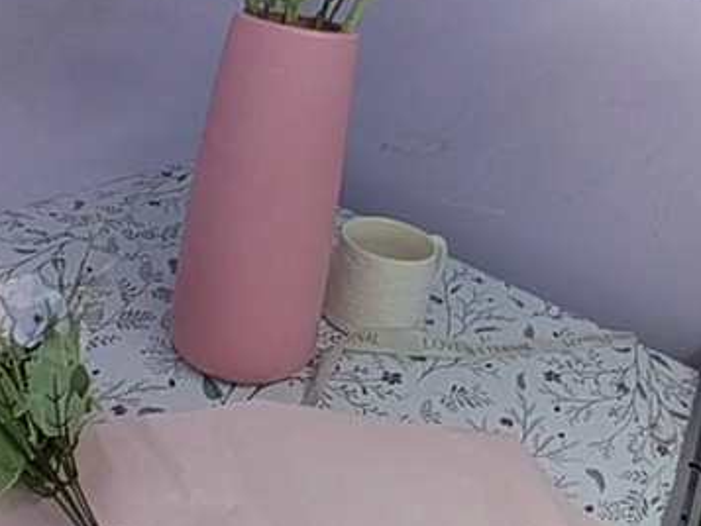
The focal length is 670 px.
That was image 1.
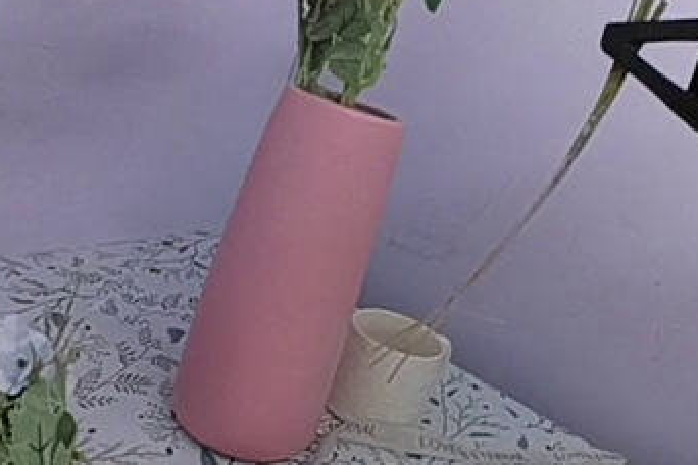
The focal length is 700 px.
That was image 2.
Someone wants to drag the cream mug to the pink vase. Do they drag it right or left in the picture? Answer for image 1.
left
